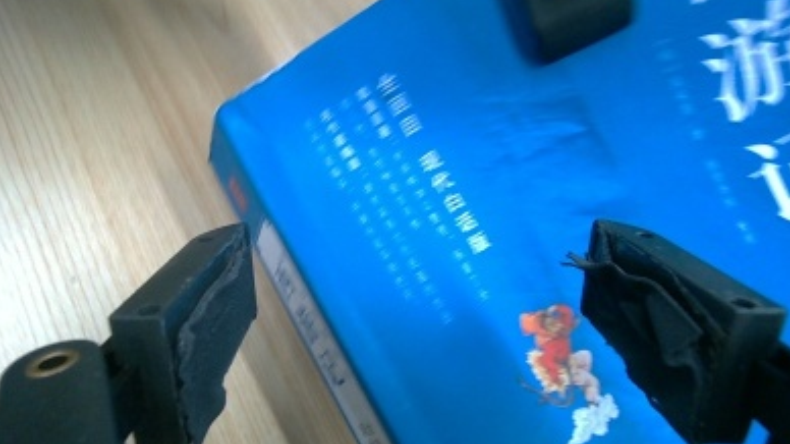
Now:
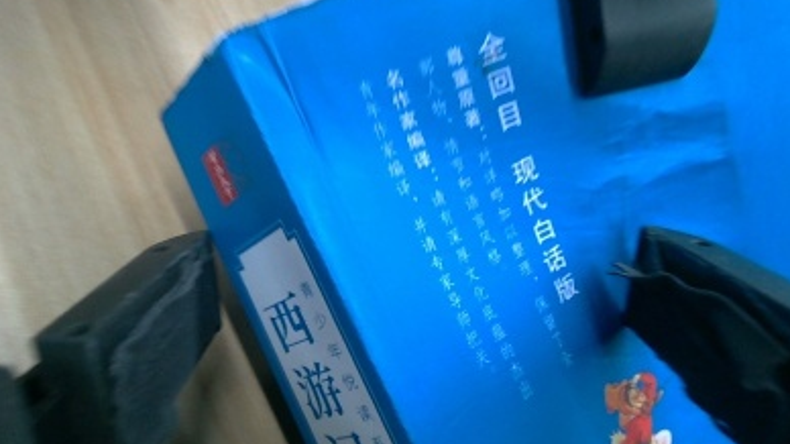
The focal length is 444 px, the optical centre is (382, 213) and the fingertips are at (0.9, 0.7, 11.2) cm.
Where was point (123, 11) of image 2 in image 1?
[191, 50]
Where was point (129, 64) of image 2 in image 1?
[198, 93]
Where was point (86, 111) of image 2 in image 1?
[170, 140]
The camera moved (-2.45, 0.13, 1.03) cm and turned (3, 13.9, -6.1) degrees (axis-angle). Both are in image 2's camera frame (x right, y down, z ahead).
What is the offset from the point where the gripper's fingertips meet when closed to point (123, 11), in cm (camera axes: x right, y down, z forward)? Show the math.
Match in image 1: (191, 50)
Lens distortion: small
Without the rotation = (191, 50) rotated by (-3, -13.9, 6.1) degrees = (72, 27)
Shift in x = 72 - 123 = -51 px
Pixels from centre = 72 - 382 = -310 px
Depth = (focal length · move right - pixels from centre · move ahead) / shift = (444 · (-2.45) - (-310) · 1.03) / (-51) = (-1087.8 - (-319.3)) / (-51) = -768.5 / (-51) = 15.1 cm
Right of the camera ≈ -8.9 cm
Down from the camera ≈ -7.0 cm
Offset = (right, down, depth) - fingertips = (-8.9, -7.0, 15.1) - (0.9, 0.7, 11.2) = (-9.8, -7.7, 3.9) cm
Is that point where the fingertips would close? no
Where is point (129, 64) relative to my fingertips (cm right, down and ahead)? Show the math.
Match in image 1: (198, 93)
Lens distortion: small
Without the rotation = (198, 93) rotated by (-3, -13.9, 6.1) degrees = (74, 75)
Shift in x = 74 - 129 = -55 px
Pixels from centre = 74 - 382 = -308 px
Depth = (focal length · move right - pixels from centre · move ahead) / shift = (444 · (-2.45) - (-308) · 1.03) / (-55) = (-1087.8 - (-317.24)) / (-55) = -770.56 / (-55) = 14.0 cm
Right of the camera = (x - centre x) · depth / focal length = (129 - 382) · 14.0 / 444 = -8.0 cm
Down from the camera = (y - centre y) · depth / focal length = (64 - 213) · 14.0 / 444 = -4.7 cm
Offset = (right, down, depth) - fingertips = (-8.0, -4.7, 14.0) - (0.9, 0.7, 11.2) = (-8.9, -5.4, 2.8) cm
Is that point where the fingertips would close? no
